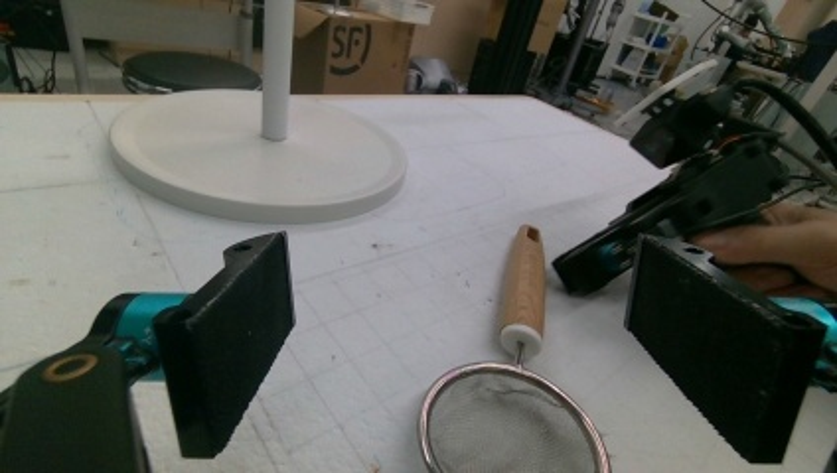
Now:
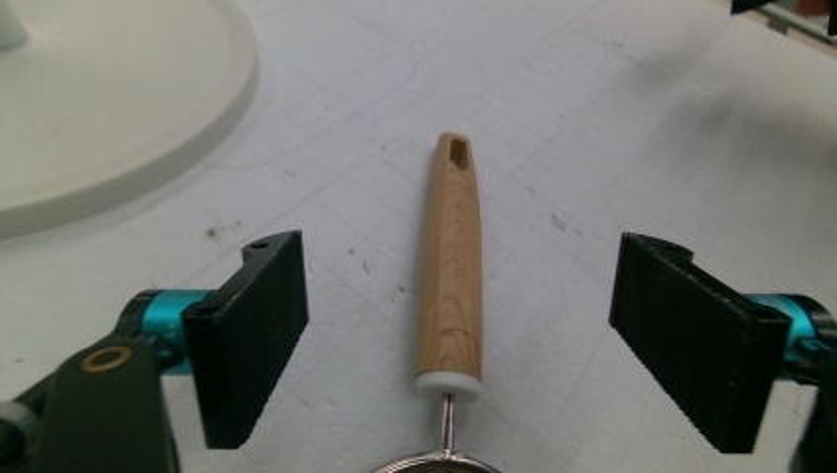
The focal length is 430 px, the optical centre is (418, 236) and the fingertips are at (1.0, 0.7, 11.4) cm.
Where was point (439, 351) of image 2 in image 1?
[517, 315]
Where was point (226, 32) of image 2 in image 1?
[389, 153]
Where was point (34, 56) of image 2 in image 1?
[287, 145]
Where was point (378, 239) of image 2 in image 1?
[475, 272]
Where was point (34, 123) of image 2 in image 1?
[287, 173]
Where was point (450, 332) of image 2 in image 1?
[524, 308]
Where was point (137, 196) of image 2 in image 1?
[333, 220]
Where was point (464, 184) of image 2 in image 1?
[536, 248]
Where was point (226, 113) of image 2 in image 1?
[388, 190]
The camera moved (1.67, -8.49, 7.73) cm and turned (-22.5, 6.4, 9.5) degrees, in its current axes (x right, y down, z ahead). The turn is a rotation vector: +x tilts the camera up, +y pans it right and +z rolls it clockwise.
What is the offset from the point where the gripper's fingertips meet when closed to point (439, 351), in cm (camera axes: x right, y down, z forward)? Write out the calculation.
Match in image 1: (517, 315)
Lens distortion: small
Without the rotation = (517, 315) rotated by (22.5, -6.4, -9.5) degrees = (465, 131)
Parallax in y = 131 - 351 = -220 px
Pixels from centre = 131 - 236 = -105 px
Depth = (focal length · move down - pixels from centre · move ahead) / parallax = (430 · (-8.49) - (-105) · 7.73) / (-220) = (-3650.7 - (-811.65)) / (-220) = -2839.05 / (-220) = 12.9 cm
Right of the camera = (x - centre x) · depth / focal length = (439 - 418) · 12.9 / 430 = 0.6 cm
Down from the camera = (y - centre y) · depth / focal length = (351 - 236) · 12.9 / 430 = 3.5 cm
From the fingertips = (right, down, depth) - fingertips = (0.6, 3.5, 12.9) - (1.0, 0.7, 11.4) = (-0.4, 2.8, 1.5) cm
Between the fingers? no
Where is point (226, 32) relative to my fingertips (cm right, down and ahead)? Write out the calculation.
Match in image 1: (389, 153)
Lens distortion: small
Without the rotation = (389, 153) rotated by (22.5, -6.4, -9.5) degrees = (298, -38)
Parallax in x = 298 - 226 = 72 px
Pixels from centre = 298 - 418 = -120 px
Depth = (focal length · move right - pixels from centre · move ahead) / parallax = (430 · 1.67 - (-120) · 7.73) / 72 = (718.1 - (-927.6)) / 72 = 1645.7 / 72 = 22.9 cm
Right of the camera ≈ -10.4 cm
Down from the camera ≈ -11.0 cm
From the fingertips = (right, down, depth) - fingertips = (-10.4, -11.0, 22.9) - (1.0, 0.7, 11.4) = (-11.4, -11.7, 11.5) cm
Between the fingers? no
